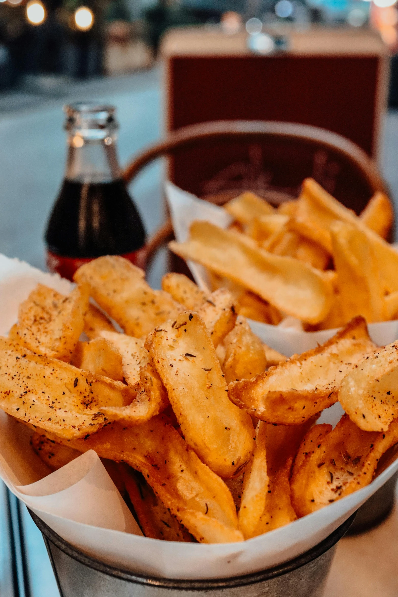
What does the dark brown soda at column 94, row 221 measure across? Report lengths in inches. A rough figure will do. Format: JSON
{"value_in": 2}
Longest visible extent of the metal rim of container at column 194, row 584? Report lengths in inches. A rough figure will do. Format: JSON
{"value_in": 4}
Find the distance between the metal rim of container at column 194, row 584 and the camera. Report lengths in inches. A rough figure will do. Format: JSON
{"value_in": 13}
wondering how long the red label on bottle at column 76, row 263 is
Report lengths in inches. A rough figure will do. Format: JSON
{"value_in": 2}
